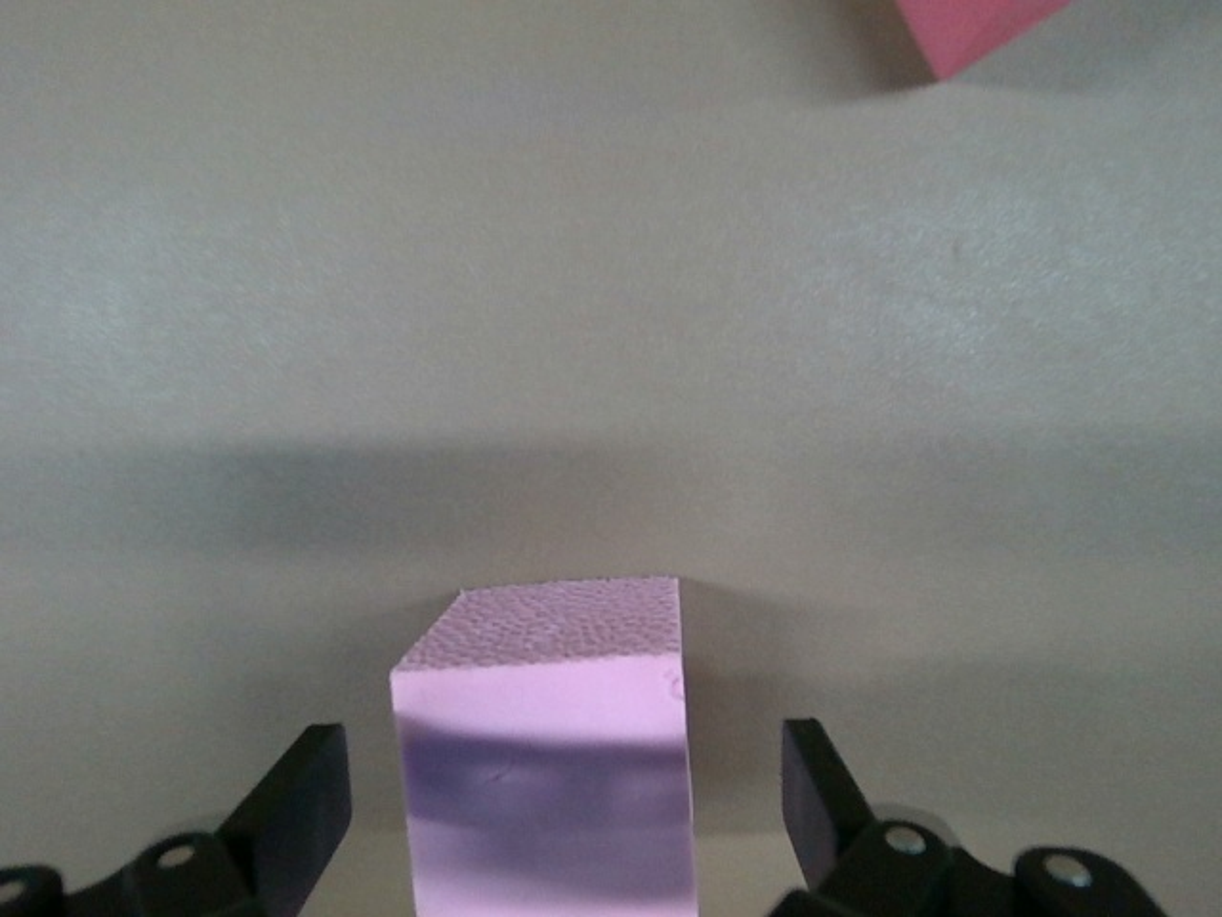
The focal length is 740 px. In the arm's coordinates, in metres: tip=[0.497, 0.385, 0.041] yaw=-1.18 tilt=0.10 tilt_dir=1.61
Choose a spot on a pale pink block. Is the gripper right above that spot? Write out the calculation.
Pale pink block: at (545, 709)
Going straight down, the gripper lands at: (566, 730)
Gap right in the image ≈ 0.000 m
Gap up in the image ≈ 0.015 m
Image right, in the arm's axes = (cos(yaw), sin(yaw)) = (cos(-1.18), sin(-1.18)) = (0.381, -0.925)
Image up, in the arm's axes = (-sin(yaw), cos(yaw)) = (0.925, 0.381)
Move = gap right · image right + gap up · image up = 0.000 · (0.381, -0.925) + 0.015 · (0.925, 0.381) = (0.014, 0.006) m
Goal = tip + move = (0.497, 0.385) + (0.014, 0.006) = (0.511, 0.391) m
Length of the move = √(0.014² + 0.006²) = 0.015 m
Lined up (within 0.02 m)? 0.015 < 0.02, so yes
